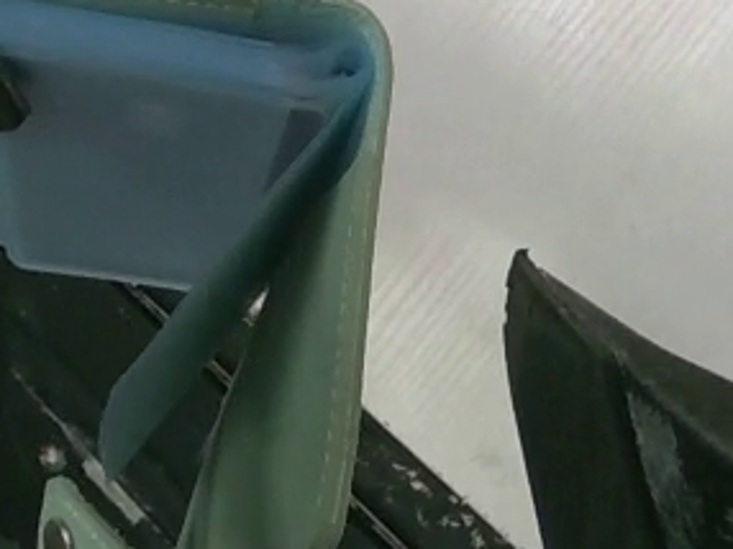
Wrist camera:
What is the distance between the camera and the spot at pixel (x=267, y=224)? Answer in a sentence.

The estimated depth of the spot at pixel (x=267, y=224) from the camera is 16.1 centimetres.

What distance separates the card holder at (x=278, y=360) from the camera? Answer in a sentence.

The card holder at (x=278, y=360) has a depth from the camera of 15.4 centimetres.

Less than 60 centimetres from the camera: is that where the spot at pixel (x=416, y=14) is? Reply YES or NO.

YES

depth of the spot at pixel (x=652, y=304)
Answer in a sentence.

The distance between the lens and the spot at pixel (x=652, y=304) is 34.2 centimetres.

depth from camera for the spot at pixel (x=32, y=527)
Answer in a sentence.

Along the camera's viewing axis, the spot at pixel (x=32, y=527) is 44.1 centimetres out.

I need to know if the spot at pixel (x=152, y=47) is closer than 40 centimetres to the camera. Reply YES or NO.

YES

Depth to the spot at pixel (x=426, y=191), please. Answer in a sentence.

The range from the camera to the spot at pixel (x=426, y=191) is 37.2 centimetres.

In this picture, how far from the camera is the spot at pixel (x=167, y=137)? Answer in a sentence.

From the lens, the spot at pixel (x=167, y=137) is about 16.8 centimetres away.

